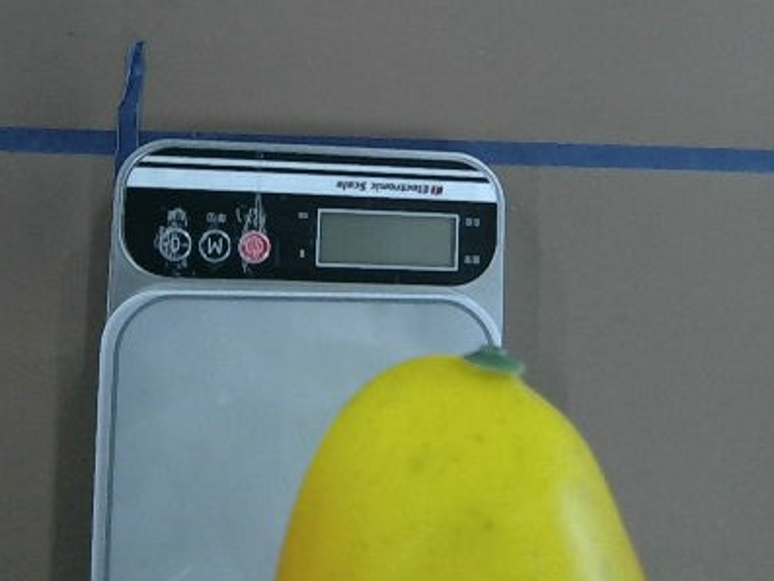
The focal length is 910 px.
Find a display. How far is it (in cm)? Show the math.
Position in the image: (353, 238)
Opposite edges: (319, 237), (457, 242)
Size in the image = √((457 − 319)² + (242 − 237)²) = 138 px
True size ≈ 5.3 cm
Depth = focal length × true size / size in the image = 910 × 5.3 / 138 = 34.9 cm
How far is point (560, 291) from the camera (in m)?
0.374
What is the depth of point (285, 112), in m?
0.366
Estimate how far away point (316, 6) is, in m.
0.370
